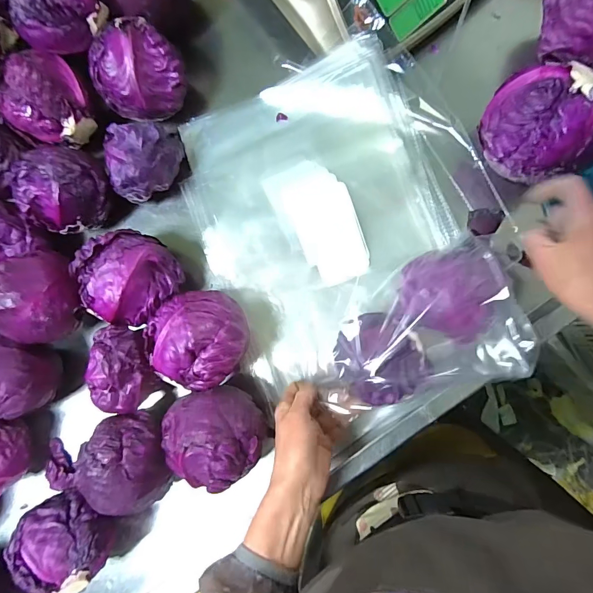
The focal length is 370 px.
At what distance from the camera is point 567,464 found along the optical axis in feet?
3.625

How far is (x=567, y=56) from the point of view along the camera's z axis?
41.1cm

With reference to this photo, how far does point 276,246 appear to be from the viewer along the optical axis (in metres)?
0.457

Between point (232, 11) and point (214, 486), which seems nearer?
point (214, 486)

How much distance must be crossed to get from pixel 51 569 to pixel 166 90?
53.5cm

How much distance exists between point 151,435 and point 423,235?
382mm

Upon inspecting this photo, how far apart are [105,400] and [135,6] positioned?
0.455 meters

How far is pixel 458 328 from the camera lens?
36.5cm

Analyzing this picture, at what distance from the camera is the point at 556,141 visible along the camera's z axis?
1.151 ft

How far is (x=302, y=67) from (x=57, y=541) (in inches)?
23.52

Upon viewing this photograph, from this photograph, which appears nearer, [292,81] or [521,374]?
[521,374]

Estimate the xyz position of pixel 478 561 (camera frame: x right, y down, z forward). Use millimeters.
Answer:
(100, 147, 211)

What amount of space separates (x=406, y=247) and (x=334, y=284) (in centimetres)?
9.6

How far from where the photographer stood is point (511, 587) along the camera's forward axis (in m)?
0.193

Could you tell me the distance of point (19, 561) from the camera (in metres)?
0.367

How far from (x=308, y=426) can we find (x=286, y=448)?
0.030m

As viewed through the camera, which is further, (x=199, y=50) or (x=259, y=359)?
(x=199, y=50)

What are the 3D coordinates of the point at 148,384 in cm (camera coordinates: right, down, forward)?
(-16.8, 10.0, 42.0)

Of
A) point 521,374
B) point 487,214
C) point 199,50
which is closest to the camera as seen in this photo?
point 521,374

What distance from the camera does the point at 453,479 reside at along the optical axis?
35.8 cm

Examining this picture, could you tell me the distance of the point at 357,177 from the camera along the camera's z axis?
44.4 cm

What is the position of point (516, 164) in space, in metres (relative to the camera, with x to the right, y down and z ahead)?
(0.220, -0.133, 0.380)

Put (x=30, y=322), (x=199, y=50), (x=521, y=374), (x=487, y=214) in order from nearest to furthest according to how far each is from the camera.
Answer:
1. (x=521, y=374)
2. (x=30, y=322)
3. (x=487, y=214)
4. (x=199, y=50)
